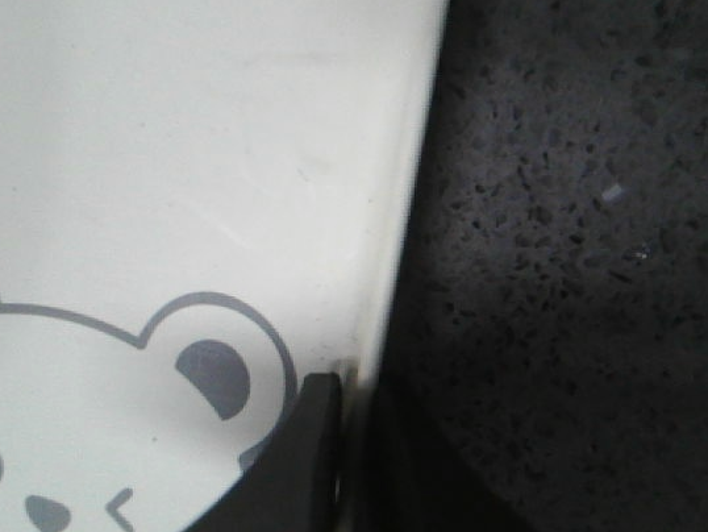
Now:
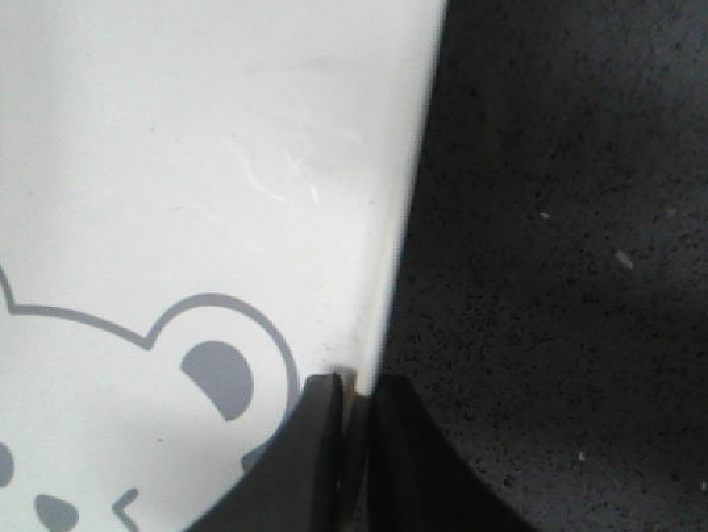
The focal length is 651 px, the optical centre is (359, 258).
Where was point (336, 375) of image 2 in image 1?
moved
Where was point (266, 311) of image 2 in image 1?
moved
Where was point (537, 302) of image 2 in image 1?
[673, 249]
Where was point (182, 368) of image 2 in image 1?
moved
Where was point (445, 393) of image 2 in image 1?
[486, 442]
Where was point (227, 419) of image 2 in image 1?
moved
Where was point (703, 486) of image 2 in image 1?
out of view
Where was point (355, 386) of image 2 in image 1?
moved
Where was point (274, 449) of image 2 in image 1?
on the gripper
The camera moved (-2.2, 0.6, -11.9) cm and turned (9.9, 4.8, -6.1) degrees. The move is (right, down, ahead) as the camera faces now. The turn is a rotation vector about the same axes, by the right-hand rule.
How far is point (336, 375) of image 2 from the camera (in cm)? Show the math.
Match in image 1: it moved, so can't triangulate
Depth: about 11.7 cm
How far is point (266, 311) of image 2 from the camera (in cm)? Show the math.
Match in image 1: it moved, so can't triangulate
Depth: about 12.4 cm
